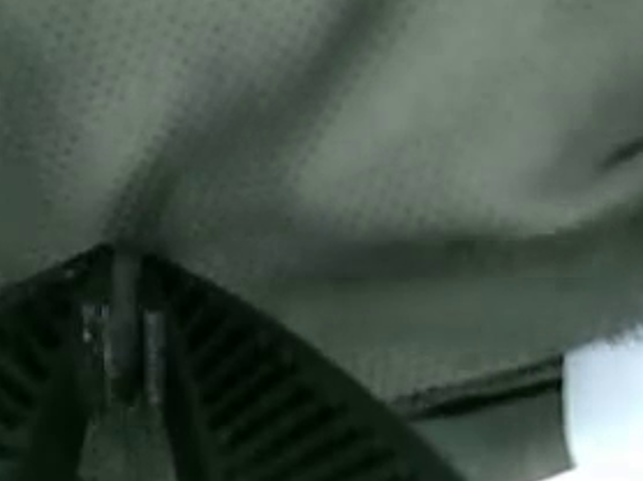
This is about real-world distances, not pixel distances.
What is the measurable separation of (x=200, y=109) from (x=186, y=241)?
1.9 cm

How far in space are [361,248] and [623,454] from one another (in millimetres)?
49

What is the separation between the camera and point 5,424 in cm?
9.4

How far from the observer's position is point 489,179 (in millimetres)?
122

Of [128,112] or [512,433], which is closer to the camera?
[128,112]

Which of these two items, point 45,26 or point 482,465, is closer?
point 45,26

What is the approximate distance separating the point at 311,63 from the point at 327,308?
0.115 feet

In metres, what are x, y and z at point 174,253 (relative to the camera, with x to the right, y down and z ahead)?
(-0.017, 0.002, 0.121)

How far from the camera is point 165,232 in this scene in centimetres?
12.0

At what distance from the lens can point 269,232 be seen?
0.121 metres

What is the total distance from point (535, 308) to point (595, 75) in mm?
31

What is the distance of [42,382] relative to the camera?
98 millimetres

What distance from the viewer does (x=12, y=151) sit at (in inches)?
4.27

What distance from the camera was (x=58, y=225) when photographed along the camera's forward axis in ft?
0.376

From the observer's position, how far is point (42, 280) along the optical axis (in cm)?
11.3

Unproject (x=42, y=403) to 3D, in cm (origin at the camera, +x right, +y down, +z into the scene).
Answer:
(-2.6, 1.5, 9.6)

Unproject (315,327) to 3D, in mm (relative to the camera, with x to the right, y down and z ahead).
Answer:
(-1, 11, 131)

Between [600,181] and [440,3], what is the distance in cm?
3.5

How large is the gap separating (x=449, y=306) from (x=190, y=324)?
0.037 metres

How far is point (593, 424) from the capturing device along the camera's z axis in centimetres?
14.4
